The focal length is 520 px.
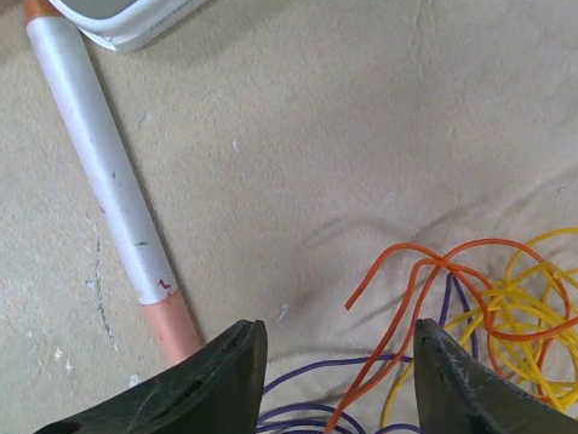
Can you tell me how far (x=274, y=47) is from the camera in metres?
0.17

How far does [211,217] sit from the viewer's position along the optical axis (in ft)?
0.59

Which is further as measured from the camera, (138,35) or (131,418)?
(138,35)

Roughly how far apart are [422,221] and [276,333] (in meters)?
0.07

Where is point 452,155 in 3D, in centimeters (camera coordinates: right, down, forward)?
(6.0, -2.3, 18.6)

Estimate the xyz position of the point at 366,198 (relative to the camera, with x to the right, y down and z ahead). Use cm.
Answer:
(2.8, -0.7, 18.4)

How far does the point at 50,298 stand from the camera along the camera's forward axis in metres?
0.17

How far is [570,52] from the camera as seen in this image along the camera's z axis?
0.615 feet

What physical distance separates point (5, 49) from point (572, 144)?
0.640 feet

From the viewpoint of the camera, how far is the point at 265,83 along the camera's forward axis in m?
0.18

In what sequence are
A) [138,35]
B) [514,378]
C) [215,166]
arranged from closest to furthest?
[138,35] → [215,166] → [514,378]

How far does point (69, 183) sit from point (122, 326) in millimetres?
48

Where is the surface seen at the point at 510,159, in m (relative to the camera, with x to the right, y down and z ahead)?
(0.084, -0.022, 0.189)

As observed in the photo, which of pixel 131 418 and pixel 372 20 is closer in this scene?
pixel 131 418

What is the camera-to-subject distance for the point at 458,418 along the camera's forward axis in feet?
0.25

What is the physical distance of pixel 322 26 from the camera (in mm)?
176

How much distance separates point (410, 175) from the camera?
0.18 metres

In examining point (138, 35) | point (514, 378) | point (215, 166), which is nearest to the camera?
point (138, 35)

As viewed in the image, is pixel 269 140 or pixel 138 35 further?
pixel 269 140

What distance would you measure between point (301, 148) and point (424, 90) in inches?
1.93

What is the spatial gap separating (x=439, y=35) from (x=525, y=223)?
0.08 meters

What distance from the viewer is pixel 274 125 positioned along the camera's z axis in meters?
0.18

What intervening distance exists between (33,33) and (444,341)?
0.453ft
